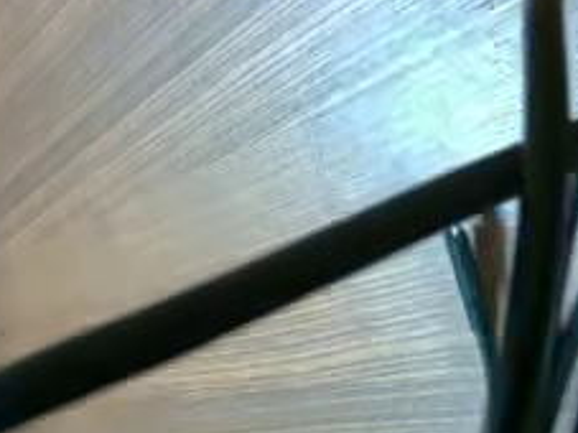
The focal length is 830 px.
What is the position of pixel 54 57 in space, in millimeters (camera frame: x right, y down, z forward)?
(-120, -81, 442)

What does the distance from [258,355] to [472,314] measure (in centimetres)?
11.9

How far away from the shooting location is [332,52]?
11.74 inches

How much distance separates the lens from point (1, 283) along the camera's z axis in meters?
0.546

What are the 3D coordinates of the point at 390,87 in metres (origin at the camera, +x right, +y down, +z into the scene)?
(0.035, -0.042, 0.281)

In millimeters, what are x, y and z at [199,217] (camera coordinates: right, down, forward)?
(-39, 1, 373)

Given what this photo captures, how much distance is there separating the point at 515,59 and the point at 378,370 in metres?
0.125

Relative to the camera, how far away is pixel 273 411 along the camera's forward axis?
357mm

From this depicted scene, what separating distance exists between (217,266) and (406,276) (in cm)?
11.0

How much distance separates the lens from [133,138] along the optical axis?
40.0 centimetres

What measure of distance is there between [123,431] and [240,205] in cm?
18.4

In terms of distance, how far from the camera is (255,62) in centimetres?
32.9

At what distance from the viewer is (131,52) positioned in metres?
0.390

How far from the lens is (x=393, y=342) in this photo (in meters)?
0.298

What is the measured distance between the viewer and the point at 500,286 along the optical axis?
0.855 ft

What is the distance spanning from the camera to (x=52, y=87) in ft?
1.476
